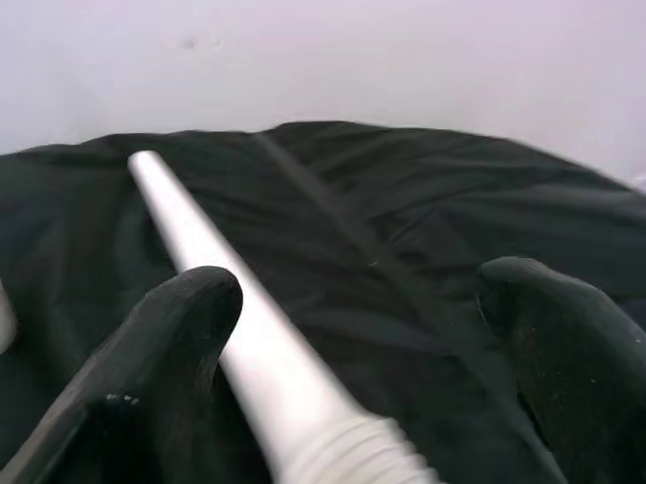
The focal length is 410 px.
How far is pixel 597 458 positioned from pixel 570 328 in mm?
20

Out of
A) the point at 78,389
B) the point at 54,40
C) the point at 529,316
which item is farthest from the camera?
the point at 54,40

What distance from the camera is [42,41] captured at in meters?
0.382

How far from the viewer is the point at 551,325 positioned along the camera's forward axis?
74 millimetres

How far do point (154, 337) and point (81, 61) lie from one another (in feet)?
1.429

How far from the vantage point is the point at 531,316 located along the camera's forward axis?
0.262 feet

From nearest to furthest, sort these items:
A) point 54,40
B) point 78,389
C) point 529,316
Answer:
1. point 78,389
2. point 529,316
3. point 54,40

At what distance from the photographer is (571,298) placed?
0.072 m

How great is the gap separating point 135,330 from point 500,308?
0.246 ft

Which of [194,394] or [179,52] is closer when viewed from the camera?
[194,394]

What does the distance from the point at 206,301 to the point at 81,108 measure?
1.386 ft

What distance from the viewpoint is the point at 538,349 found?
0.078 m

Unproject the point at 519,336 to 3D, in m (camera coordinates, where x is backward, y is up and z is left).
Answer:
(-0.084, -0.021, -0.041)

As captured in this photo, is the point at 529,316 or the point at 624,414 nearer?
the point at 624,414

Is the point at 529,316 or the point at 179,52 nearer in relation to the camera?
the point at 529,316

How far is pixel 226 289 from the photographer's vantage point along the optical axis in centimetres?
9.0

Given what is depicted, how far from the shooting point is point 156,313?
2.78 inches

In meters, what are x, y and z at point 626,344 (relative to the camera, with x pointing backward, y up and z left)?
(-0.062, -0.017, -0.046)

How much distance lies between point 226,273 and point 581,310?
70 mm

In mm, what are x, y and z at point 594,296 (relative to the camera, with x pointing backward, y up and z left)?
(-72, -11, -48)

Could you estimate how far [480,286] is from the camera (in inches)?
3.96

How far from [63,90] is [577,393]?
0.479 metres

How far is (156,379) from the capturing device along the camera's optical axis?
62 mm
